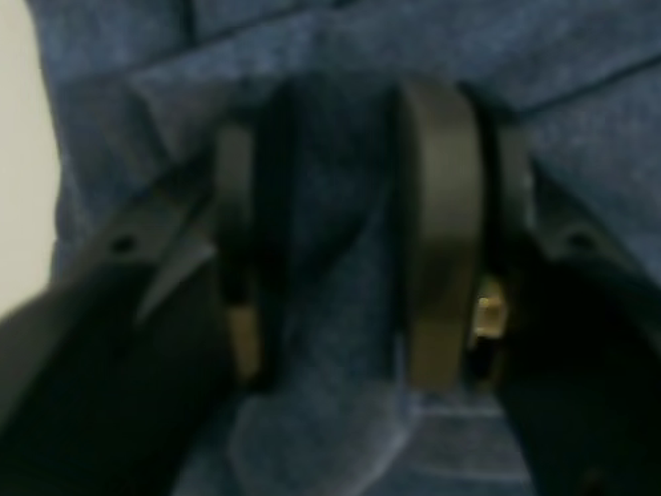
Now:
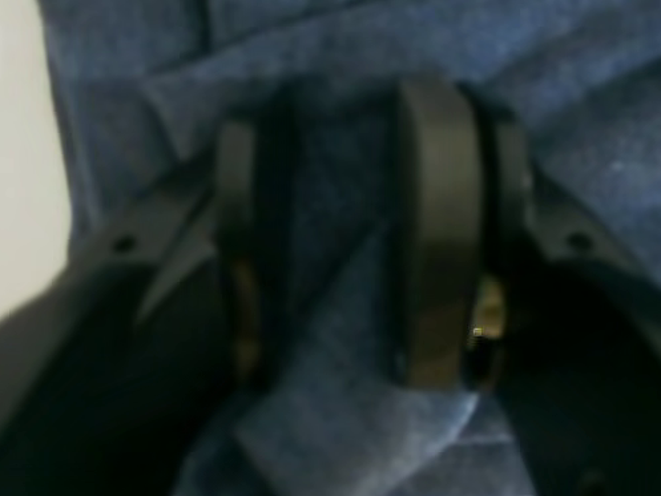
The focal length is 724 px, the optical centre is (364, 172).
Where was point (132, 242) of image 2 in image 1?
on the gripper
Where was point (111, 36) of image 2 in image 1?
moved
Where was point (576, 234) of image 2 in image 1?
on the gripper
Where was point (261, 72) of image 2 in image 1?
moved
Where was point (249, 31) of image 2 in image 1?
moved
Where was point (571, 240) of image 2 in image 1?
on the gripper
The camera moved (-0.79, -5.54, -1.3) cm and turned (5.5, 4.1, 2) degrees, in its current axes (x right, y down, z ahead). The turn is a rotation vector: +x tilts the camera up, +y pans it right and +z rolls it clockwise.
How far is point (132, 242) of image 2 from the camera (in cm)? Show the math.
In image 1: it moves with the camera, so can't triangulate
Estimated depth ~ 8.8 cm
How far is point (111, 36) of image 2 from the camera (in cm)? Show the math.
In image 1: it moved, so can't triangulate
Estimated depth ~ 10.8 cm
